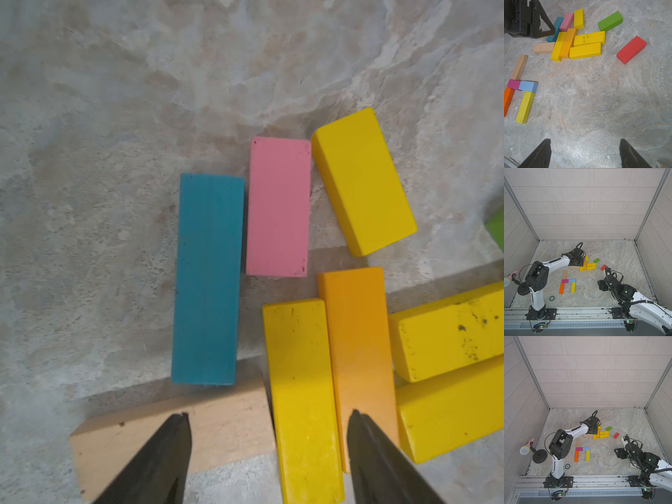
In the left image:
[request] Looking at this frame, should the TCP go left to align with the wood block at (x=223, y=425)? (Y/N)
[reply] Y
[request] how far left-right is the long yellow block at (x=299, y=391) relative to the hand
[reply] right by 1.3 centimetres
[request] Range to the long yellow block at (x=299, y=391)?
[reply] 12.9 centimetres
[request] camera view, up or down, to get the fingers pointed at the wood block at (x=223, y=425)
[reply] down
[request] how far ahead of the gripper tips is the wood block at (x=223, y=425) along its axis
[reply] 2.0 centimetres
